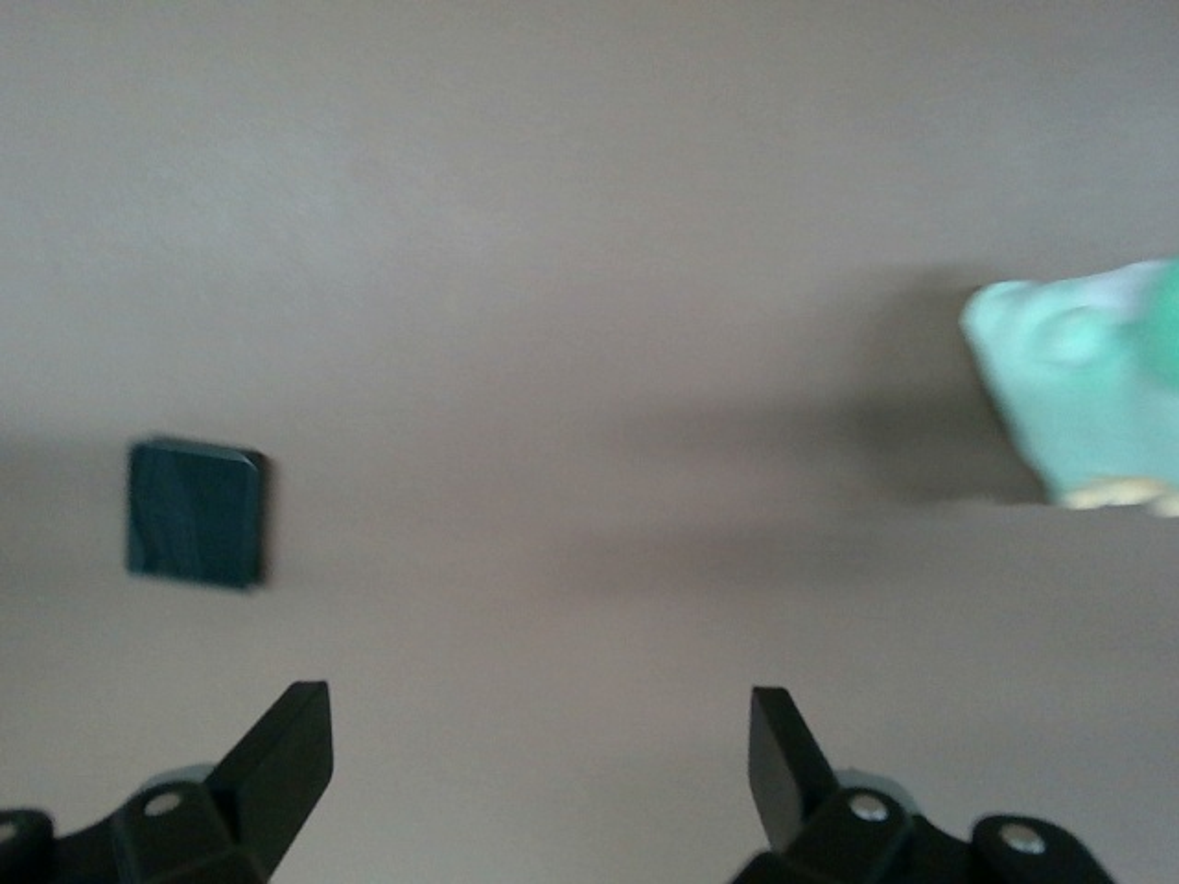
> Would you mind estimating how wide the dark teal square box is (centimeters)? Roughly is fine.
8 centimeters.
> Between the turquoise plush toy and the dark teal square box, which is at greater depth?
The dark teal square box.
